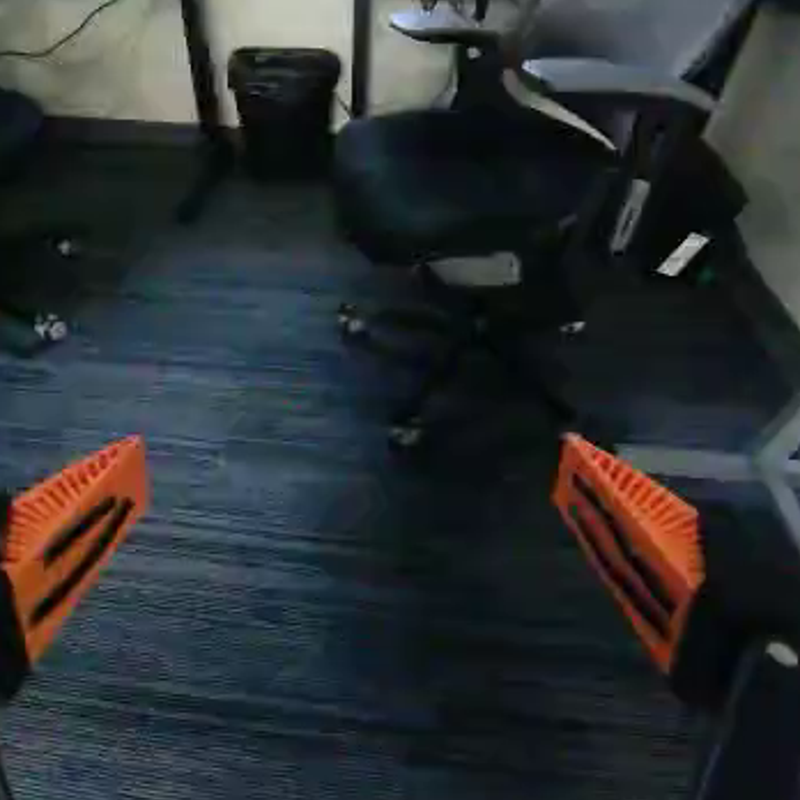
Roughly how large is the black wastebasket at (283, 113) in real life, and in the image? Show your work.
True size ~ 30.8 cm
Edge pixels: (240, 113), (329, 113)
Apparent size = 329 - 240 = 89 px
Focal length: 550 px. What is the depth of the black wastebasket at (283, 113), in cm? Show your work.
Depth = focal length * true size / apparent size = 550 * 30.8 / 89 = 190.3 cm
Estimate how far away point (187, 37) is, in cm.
178.0
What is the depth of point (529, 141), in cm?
104.5
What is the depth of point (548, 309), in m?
1.470
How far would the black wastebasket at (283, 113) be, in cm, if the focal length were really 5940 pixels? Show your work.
Depth = focal length * true size / apparent size = 5940 * 30.8 / 89 = 2055.6 cm
